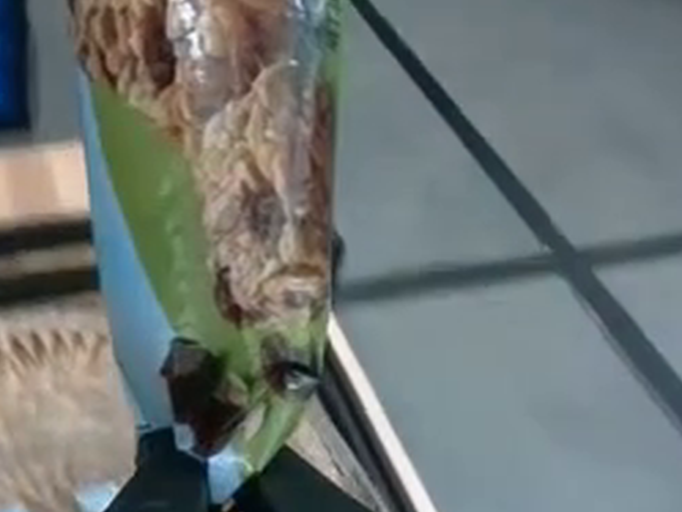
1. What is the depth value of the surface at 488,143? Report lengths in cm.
253.8 cm
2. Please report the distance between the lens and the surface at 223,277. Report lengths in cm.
9.4 cm
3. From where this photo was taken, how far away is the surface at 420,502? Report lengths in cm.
59.7 cm
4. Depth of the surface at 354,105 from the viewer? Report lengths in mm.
2543 mm
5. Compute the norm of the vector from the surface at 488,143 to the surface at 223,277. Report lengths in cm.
249.2 cm
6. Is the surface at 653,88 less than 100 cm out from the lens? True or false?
false
